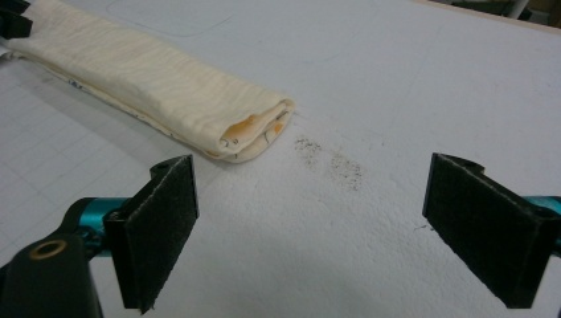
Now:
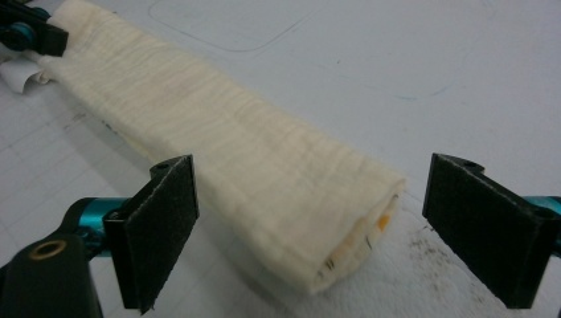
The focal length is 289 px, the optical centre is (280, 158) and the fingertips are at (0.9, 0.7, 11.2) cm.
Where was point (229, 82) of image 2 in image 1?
[170, 48]
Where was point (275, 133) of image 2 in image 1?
[203, 76]
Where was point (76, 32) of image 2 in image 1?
[40, 21]
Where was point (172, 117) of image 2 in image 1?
[126, 69]
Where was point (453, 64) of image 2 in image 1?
[343, 41]
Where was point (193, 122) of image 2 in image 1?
[143, 71]
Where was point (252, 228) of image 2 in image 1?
[184, 118]
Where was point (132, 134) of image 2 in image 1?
[96, 78]
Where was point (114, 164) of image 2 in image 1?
[79, 109]
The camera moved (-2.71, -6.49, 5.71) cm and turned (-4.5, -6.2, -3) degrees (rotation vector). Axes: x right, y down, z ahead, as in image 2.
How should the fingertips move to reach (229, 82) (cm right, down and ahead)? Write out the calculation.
Match in image 1: (170, 48)
Lens distortion: small
With the camera's turn undone = (170, 48) rotated by (4.5, 6.2, 3) degrees = (208, 21)
Shift in y = 21 − 82 = -61 px
Pixels from centre = 21 − 158 = -137 px
Depth = (focal length × move down − pixels from centre × move ahead) / shift = (289 × (-6.49) − (-137) × 5.71) / (-61) = (-1875.61 − (-782.27)) / (-61) = -1093.34 / (-61) = 17.9 cm
Right of the camera = (x − centre x) × depth / focal length = (229 − 280) × 17.9 / 289 = -3.2 cm
Down from the camera = (y − centre y) × depth / focal length = (82 − 158) × 17.9 / 289 = -4.7 cm
From the fingertips = (right, down, depth) − fingertips = (-3.2, -4.7, 17.9) − (0.9, 0.7, 11.2) = (-4.1, -5.4, 6.7) cm
Would the fingertips close on that exact spot? no
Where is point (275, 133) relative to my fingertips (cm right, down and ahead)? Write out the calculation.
Match in image 1: (203, 76)
Lens distortion: small
With the camera's turn undone = (203, 76) rotated by (4.5, 6.2, 3) degrees = (239, 50)
Shift in y = 50 − 133 = -83 px
Pixels from centre = 50 − 158 = -108 px
Depth = (focal length × move down − pixels from centre × move ahead) / shift = (289 × (-6.49) − (-108) × 5.71) / (-83) = (-1875.61 − (-616.68)) / (-83) = -1258.93 / (-83) = 15.2 cm
Right of the camera = (x − centre x) × depth / focal length = (275 − 280) × 15.2 / 289 = -0.3 cm
Down from the camera = (y − centre y) × depth / focal length = (133 − 158) × 15.2 / 289 = -1.3 cm
From the fingertips = (right, down, depth) − fingertips = (-0.3, -1.3, 15.2) − (0.9, 0.7, 11.2) = (-1.2, -2.0, 4.0) cm
Would the fingertips close on that exact spot? no
